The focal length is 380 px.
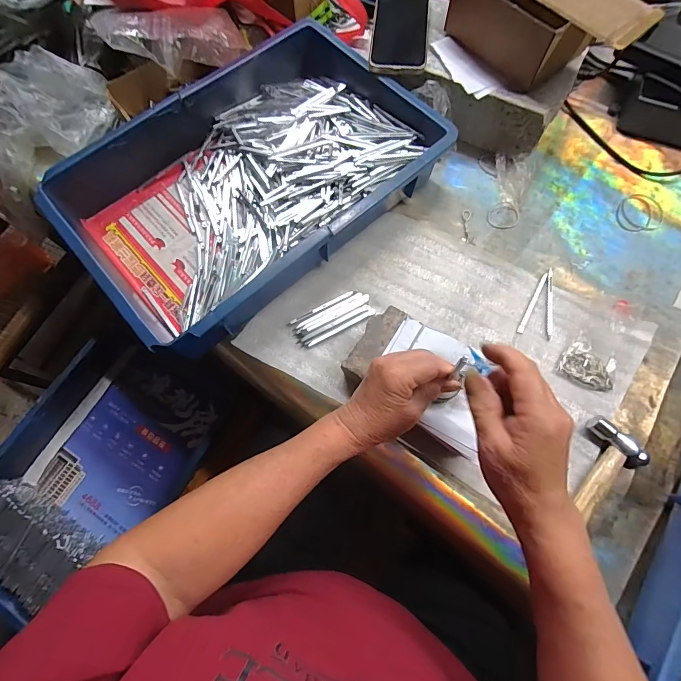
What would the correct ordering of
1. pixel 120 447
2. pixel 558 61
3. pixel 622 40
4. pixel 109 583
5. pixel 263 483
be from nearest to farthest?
pixel 109 583 < pixel 263 483 < pixel 622 40 < pixel 558 61 < pixel 120 447

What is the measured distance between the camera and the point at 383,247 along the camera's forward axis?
48.5cm

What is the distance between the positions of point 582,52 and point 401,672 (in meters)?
0.67

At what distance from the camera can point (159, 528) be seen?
0.28 meters

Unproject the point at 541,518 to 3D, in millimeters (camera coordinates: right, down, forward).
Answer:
(128, 114, 245)

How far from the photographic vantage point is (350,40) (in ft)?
1.94

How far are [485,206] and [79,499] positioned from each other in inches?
30.70

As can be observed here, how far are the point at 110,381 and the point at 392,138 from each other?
0.64 meters

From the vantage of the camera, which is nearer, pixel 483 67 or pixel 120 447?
pixel 483 67

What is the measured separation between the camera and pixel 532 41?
423 mm

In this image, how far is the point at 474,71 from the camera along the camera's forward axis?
47.7cm

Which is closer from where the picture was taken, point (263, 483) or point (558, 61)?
point (263, 483)

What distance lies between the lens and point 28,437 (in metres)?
0.62

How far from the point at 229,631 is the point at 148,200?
49.3 cm

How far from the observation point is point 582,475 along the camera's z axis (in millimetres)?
393

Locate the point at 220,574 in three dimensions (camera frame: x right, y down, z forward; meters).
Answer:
(-0.090, 0.175, 0.287)

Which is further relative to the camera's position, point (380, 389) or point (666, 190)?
point (666, 190)

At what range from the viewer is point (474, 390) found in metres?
0.27

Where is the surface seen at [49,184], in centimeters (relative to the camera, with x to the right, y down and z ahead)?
(-32.7, -17.5, 42.9)

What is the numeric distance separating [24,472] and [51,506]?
79 millimetres

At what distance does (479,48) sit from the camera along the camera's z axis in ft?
1.57

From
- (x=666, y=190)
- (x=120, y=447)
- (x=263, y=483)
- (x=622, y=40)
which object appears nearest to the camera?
(x=263, y=483)

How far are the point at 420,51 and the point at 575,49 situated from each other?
183 mm
